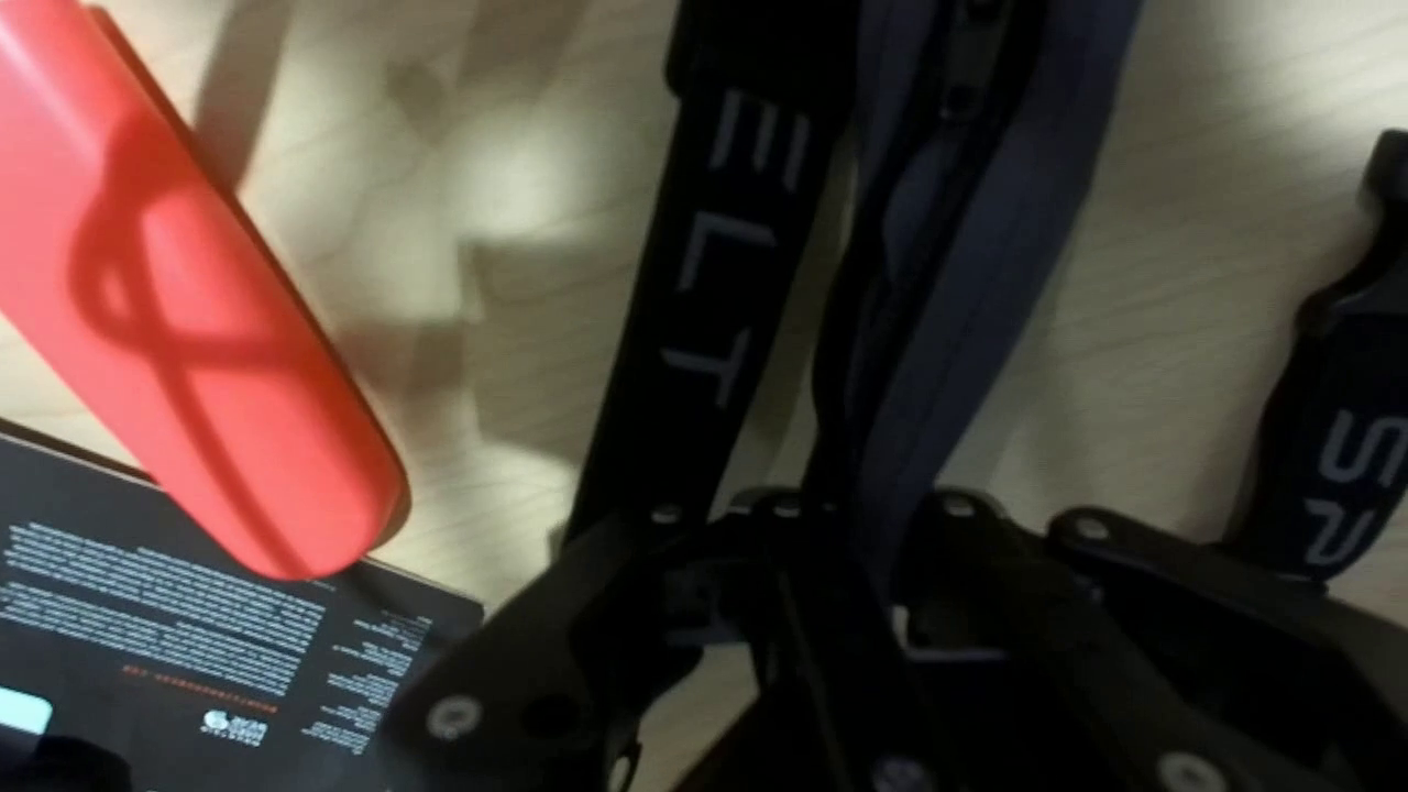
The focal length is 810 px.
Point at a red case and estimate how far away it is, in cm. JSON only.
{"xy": [149, 298], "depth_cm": 14.2}
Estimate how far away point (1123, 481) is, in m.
0.18
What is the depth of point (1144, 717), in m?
0.08
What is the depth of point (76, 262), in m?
0.14
